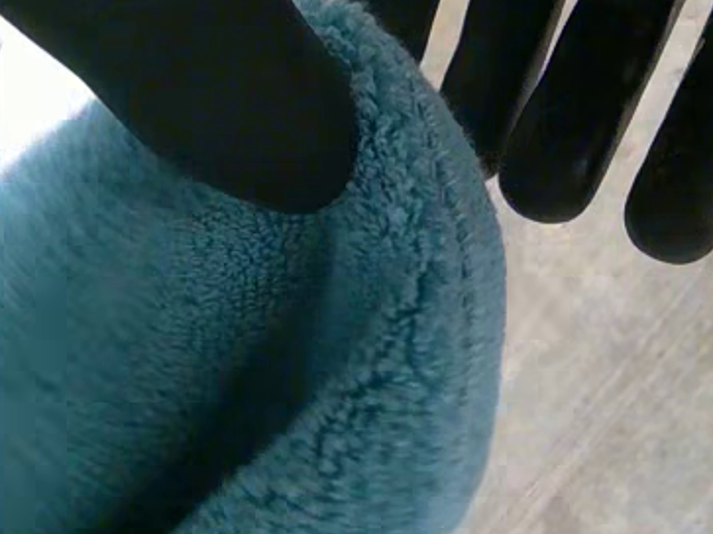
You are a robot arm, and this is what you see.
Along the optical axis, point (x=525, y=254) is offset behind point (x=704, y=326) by 9.7 centimeters.
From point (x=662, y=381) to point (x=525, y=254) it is 17.0 centimeters.
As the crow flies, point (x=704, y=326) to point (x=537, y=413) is 16.4 centimeters.
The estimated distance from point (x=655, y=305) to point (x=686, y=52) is 23.2 centimeters.
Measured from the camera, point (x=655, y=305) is 64.6 centimeters away.
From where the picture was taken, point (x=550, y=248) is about 70.5 centimeters away.
